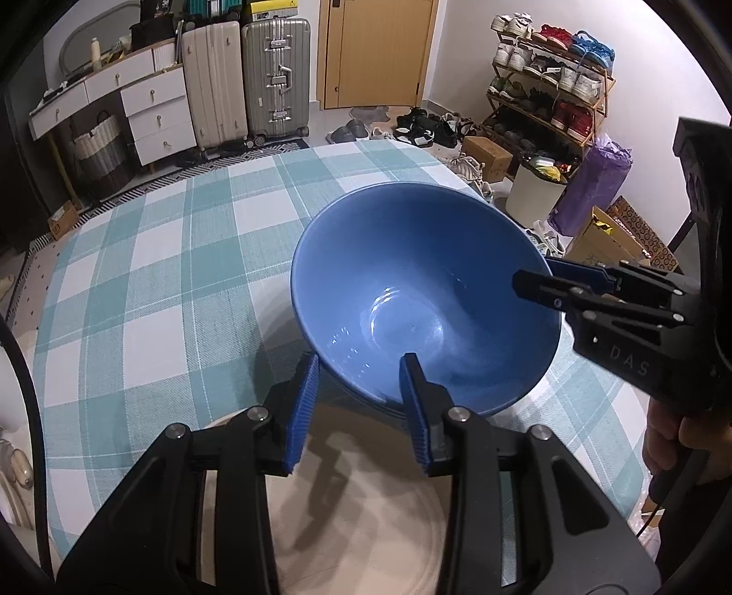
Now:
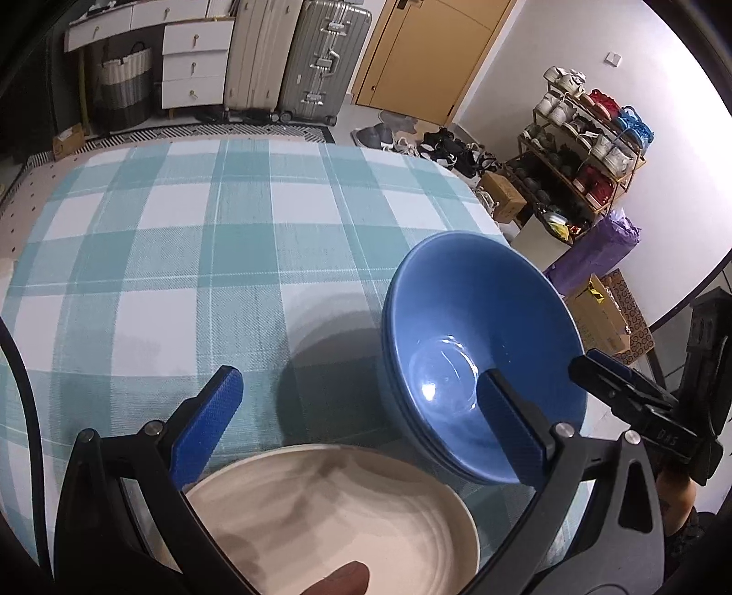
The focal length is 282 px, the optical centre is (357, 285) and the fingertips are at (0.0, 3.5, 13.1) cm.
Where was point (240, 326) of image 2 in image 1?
[218, 325]
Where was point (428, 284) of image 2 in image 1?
[352, 244]
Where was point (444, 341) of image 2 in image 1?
[393, 295]
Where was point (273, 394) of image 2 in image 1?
[250, 376]
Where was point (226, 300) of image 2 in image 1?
[205, 307]
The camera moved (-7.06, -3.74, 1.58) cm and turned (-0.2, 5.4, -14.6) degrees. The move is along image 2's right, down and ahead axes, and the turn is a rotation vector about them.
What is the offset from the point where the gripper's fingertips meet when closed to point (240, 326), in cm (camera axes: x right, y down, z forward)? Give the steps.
Match in image 1: (218, 325)
Lens distortion: too large to triangulate
Depth by eye ≈ 23.8 cm
Right of the camera ≈ -10.6 cm
Down from the camera ≈ 3.8 cm
Offset = (right, down, depth) − fingertips = (-10.6, 3.8, 23.8) − (0.0, 3.5, 13.1) = (-10.6, 0.3, 10.7) cm
Between the fingers? no
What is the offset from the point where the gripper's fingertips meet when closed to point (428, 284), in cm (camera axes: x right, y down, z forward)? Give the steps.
Match in image 1: (352, 244)
Lens distortion: small
Corrected for the turn = (352, 244) rotated by (0.2, -5.4, 14.6) degrees = (336, 240)
Disparity in x = 336 − 428 = -92 px
Pixels from centre = 336 − 357 = -21 px
Depth = (focal length × move right − pixels from centre × move ahead) / disparity = (282 × (-7.06) − (-21) × 1.58) / (-92) = (-1990.92 − (-33.18)) / (-92) = -1957.74 / (-92) = 21.3 cm
Right of the camera ≈ 5.5 cm
Down from the camera ≈ 0.0 cm
Offset = (right, down, depth) − fingertips = (5.5, 0.0, 21.3) − (0.0, 3.5, 13.1) = (5.5, -3.5, 8.2) cm
Between the fingers? no
